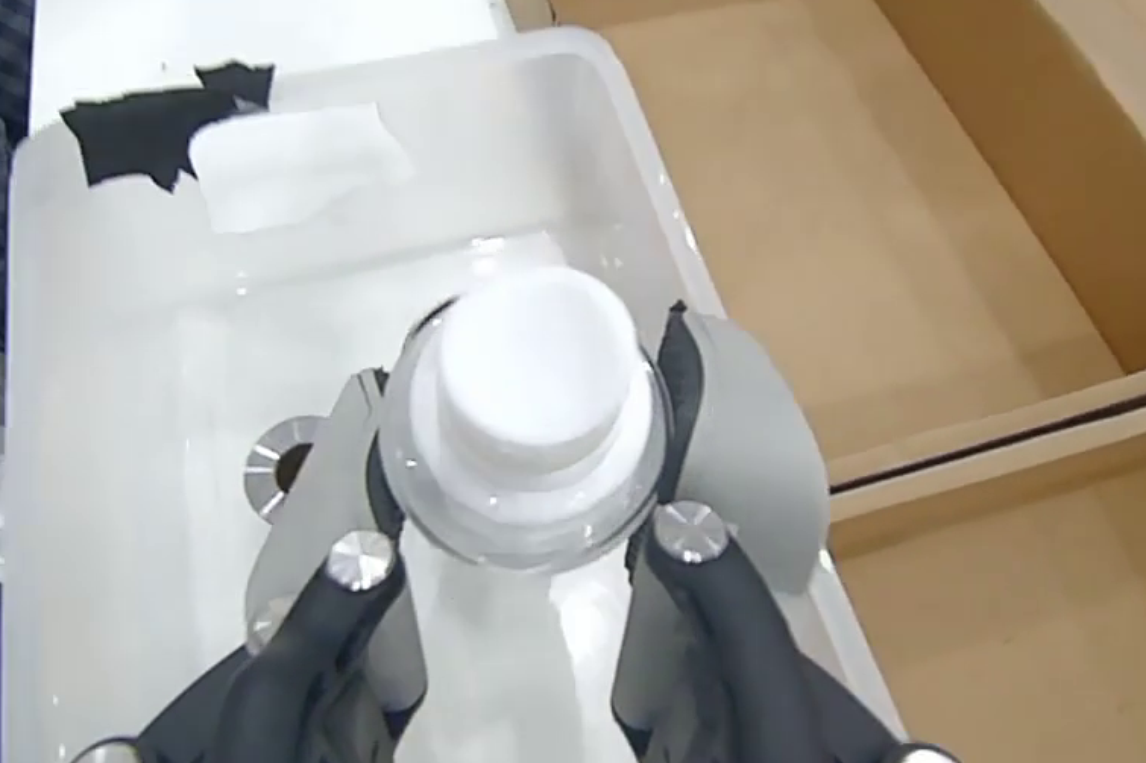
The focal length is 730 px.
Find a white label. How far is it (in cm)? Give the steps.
Location: (296, 169)
Endpoints: (199, 189), (390, 135)
Apparent span = √((390 − 199)² + (189 − 135)²) = 198 px
True span ≈ 7.1 cm
Depth = focal length × true span ÷ apparent span = 730 × 7.1 ÷ 198 = 26.2 cm
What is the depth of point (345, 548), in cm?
9.0
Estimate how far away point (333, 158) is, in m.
0.264
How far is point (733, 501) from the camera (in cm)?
10.1
